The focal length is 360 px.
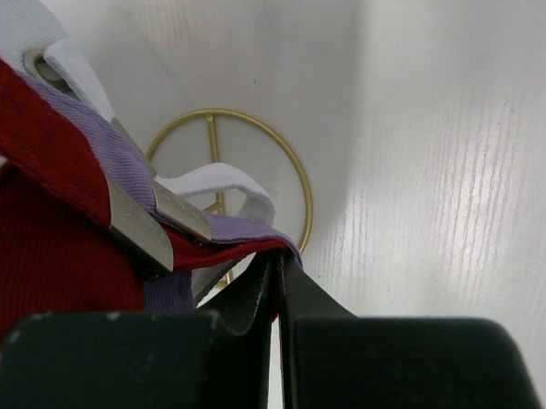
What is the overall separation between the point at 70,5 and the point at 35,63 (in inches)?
6.98

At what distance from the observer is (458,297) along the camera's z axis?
0.789ft

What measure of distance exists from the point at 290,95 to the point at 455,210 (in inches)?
5.10

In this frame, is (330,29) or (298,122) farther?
(298,122)

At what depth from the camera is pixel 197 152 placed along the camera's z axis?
0.272 meters

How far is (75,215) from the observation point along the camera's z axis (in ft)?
0.296

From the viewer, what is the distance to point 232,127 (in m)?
0.257

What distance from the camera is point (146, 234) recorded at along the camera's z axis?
10.1cm

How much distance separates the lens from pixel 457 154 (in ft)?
0.708

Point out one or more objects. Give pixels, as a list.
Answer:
- lavender strap (92,139)

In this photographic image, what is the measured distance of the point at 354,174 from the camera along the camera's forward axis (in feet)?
0.785

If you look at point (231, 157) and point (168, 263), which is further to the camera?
point (231, 157)

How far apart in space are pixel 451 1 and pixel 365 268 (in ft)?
0.566

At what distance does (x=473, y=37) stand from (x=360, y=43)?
0.204 feet

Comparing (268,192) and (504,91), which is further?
(268,192)

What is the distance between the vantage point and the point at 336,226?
25.4 cm

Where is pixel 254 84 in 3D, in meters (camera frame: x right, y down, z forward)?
(-0.012, -0.081, 0.243)

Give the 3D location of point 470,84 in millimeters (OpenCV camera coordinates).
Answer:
(113, -69, 203)
